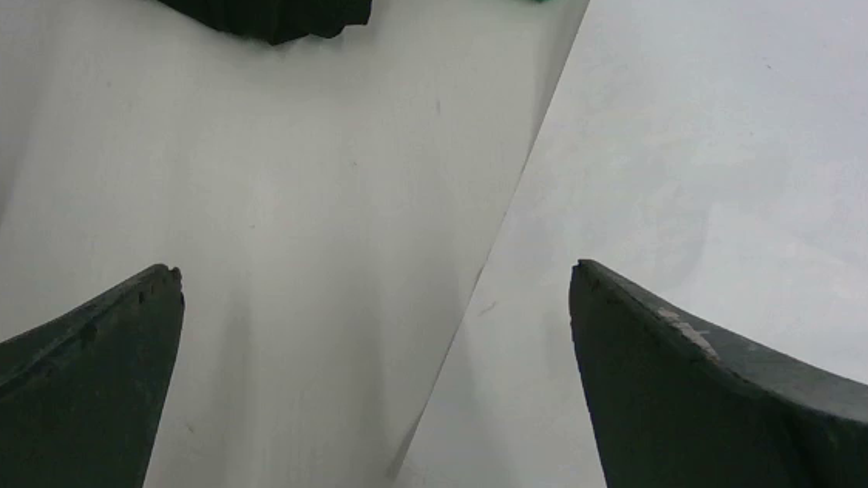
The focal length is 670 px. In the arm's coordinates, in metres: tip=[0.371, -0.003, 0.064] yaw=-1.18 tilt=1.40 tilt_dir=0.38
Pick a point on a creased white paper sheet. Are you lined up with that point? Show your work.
Creased white paper sheet: at (779, 161)
Going straight down, the gripper lands at: (373, 346)
Gap right in the picture ≈ 0.139 m
Gap up in the picture ≈ 0.063 m
Picture right, in the arm's axes = (cos(yaw), sin(yaw)) = (cos(-1.18), sin(-1.18)) = (0.381, -0.925)
Picture up, in the arm's axes = (-sin(yaw), cos(yaw)) = (0.925, 0.381)
Move = gap right × picture right + gap up × picture up = 0.139 × (0.381, -0.925) + 0.063 × (0.925, 0.381) = (0.111, -0.105) m
Target = tip + move = (0.371, -0.003) + (0.111, -0.105) = (0.482, -0.108) m
Length of the move = √(0.111² + (-0.105)²) = 0.153 m
Lined up (within 0.02 m)? 0.153 ≥ 0.02, so no
